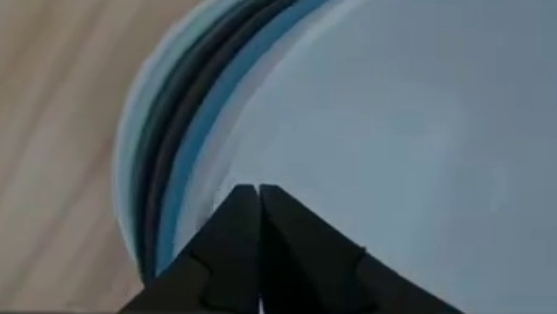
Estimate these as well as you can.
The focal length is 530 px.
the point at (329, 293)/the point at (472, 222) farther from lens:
point at (472, 222)
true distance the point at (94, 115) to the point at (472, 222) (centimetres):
15.5
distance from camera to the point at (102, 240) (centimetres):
24.6
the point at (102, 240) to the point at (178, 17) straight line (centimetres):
11.0
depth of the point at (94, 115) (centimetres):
22.6
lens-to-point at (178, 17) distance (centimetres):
23.1
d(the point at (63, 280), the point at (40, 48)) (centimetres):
10.8
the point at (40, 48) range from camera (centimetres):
20.7
